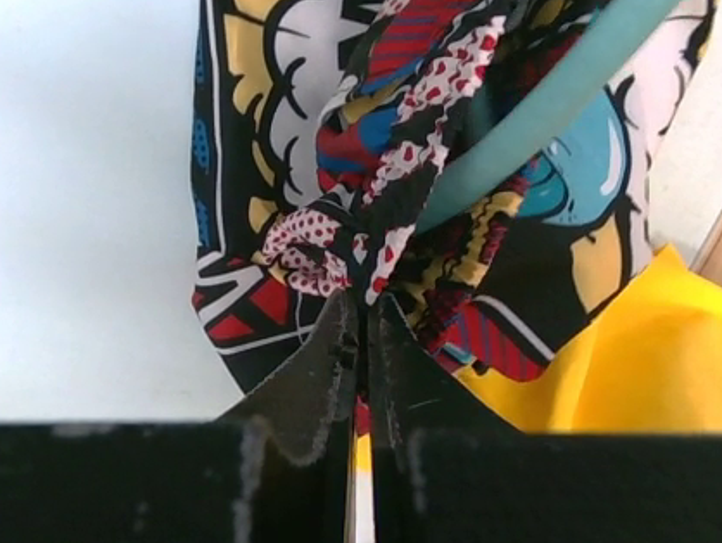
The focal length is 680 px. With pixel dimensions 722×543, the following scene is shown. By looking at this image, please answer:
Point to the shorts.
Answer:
(327, 102)

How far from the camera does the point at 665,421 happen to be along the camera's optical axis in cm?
24.6

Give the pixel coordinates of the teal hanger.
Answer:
[620,16]

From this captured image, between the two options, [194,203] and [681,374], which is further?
[681,374]

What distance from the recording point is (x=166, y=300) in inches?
10.13

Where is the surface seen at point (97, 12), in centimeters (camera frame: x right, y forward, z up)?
(-8.6, 21.4, 8.4)

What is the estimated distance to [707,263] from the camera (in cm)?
35.4

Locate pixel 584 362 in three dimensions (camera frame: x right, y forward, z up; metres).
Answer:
(0.082, 0.251, -0.033)

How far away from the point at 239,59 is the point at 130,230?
7.3cm

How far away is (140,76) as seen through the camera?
0.742 ft

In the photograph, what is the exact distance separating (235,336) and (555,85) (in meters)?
0.154

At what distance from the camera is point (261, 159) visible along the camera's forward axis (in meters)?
0.234

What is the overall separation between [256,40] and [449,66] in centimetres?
10.4

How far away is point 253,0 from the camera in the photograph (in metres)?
0.220

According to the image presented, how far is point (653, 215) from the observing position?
340 mm

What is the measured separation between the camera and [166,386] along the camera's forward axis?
270mm

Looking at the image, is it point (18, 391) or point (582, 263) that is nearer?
point (582, 263)

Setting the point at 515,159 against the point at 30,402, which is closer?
the point at 515,159

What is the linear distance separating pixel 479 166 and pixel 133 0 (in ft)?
0.469
